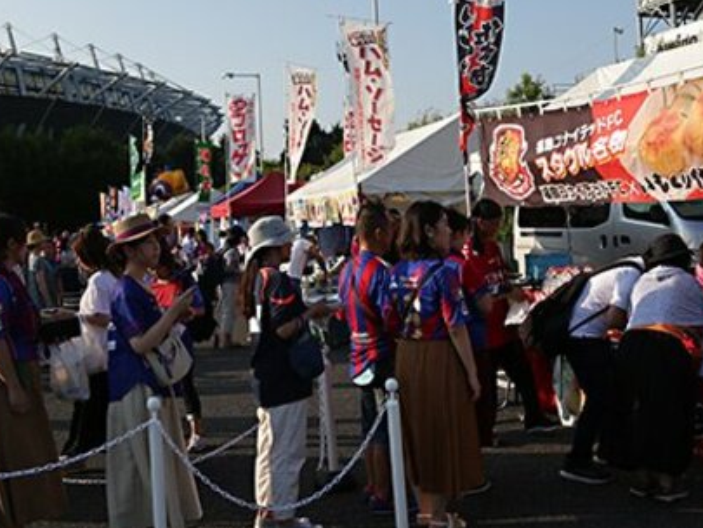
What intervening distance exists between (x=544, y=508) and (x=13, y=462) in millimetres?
2877

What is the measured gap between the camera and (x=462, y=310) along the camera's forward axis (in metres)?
4.61

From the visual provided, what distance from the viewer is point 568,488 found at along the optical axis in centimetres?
557

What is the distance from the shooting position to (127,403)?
448 cm

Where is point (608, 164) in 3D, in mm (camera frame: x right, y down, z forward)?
(1987, -773, 6984)

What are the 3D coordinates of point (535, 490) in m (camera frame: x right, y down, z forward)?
(1.12, 1.37, 5.59)

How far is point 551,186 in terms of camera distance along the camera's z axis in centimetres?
775

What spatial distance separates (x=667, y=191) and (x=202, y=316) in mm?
3379

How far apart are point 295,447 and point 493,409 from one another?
2006 mm

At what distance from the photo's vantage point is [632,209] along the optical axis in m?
13.5

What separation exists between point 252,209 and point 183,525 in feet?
43.7

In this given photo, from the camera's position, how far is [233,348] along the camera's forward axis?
41.8 ft

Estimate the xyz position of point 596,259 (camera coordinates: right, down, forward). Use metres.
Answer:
(3.66, -0.07, 13.57)

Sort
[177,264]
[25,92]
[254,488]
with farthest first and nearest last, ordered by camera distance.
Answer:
[25,92] > [177,264] > [254,488]

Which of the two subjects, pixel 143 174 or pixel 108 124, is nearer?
pixel 143 174

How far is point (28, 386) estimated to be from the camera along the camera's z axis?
184 inches

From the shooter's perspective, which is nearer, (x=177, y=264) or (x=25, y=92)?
(x=177, y=264)

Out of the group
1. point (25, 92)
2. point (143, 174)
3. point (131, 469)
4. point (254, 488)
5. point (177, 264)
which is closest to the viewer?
point (131, 469)

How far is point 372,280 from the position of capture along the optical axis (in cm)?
483

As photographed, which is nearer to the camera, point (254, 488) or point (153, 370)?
point (153, 370)

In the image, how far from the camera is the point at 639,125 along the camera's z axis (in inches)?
261

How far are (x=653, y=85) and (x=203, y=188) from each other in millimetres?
18422

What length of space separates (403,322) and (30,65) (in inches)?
3034
